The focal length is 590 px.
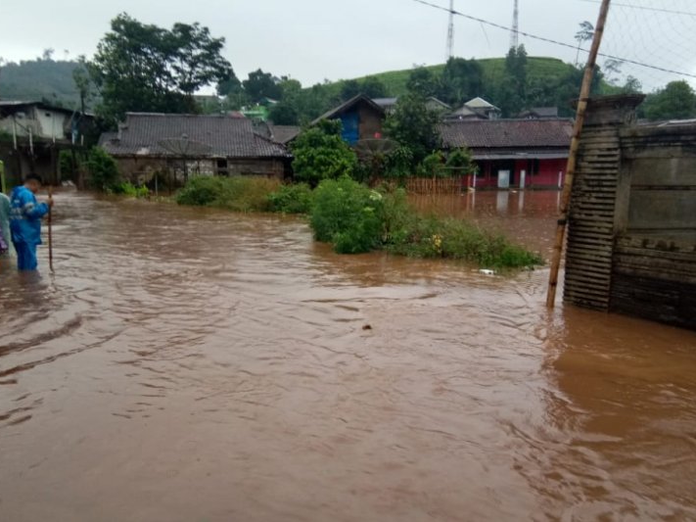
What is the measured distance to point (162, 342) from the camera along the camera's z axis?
19.0 feet

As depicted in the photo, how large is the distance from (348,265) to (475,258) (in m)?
2.31

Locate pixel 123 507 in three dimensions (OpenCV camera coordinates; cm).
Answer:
(-115, 127, 299)

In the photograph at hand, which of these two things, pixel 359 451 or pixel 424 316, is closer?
pixel 359 451

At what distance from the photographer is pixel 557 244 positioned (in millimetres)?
6754

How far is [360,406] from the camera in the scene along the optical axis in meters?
4.38

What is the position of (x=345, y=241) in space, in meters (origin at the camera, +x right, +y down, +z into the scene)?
(-0.06, -0.38, 11.46)

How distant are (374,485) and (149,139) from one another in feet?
102

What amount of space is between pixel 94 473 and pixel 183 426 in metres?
0.72

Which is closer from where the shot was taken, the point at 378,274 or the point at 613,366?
the point at 613,366

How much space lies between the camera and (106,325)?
6341mm

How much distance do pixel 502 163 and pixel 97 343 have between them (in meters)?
35.1

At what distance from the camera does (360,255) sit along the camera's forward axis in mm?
11389

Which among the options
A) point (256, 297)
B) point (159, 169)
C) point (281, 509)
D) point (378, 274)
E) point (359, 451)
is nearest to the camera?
point (281, 509)

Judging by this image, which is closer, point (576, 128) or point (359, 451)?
point (359, 451)

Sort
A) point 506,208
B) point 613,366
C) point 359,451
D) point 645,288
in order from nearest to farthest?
point 359,451
point 613,366
point 645,288
point 506,208

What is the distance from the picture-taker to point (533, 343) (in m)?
6.08

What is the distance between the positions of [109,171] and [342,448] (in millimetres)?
27561

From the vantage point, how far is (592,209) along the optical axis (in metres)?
6.90

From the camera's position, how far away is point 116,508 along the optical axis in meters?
2.98

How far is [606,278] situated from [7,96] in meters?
68.8

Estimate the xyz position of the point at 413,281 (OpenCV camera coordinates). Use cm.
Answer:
(101, 32, 905)

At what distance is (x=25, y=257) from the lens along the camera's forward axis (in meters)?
8.87
